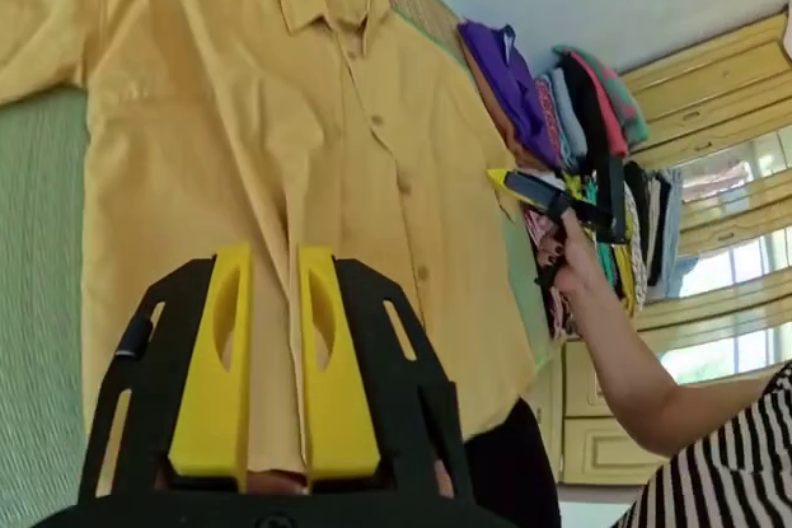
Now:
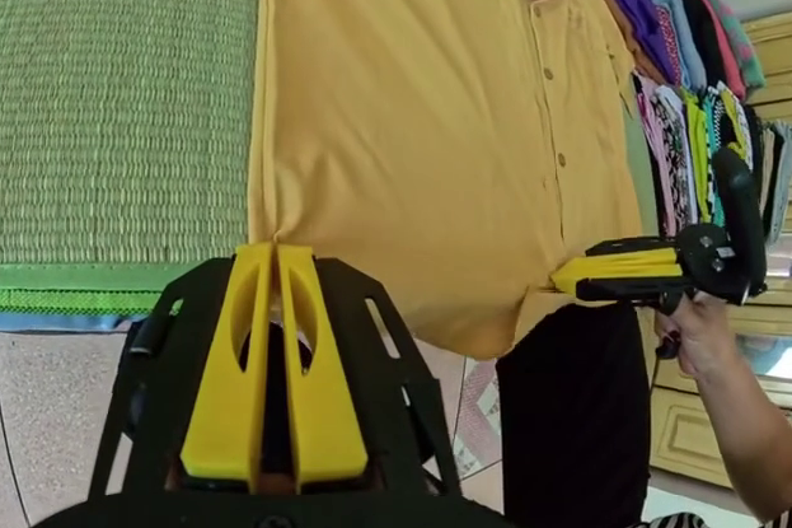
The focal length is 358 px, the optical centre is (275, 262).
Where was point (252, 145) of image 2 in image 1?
hidden
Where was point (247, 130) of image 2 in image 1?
hidden
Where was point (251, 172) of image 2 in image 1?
hidden
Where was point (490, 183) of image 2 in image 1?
hidden
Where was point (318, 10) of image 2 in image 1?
hidden
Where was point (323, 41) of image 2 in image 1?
hidden
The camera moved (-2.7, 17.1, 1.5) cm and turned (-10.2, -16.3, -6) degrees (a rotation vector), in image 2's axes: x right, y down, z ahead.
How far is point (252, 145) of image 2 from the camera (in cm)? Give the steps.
Match in image 1: hidden, so can't triangulate
Depth: about 20.4 cm
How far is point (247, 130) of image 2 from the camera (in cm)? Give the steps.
Match in image 1: hidden, so can't triangulate
Depth: about 20.7 cm
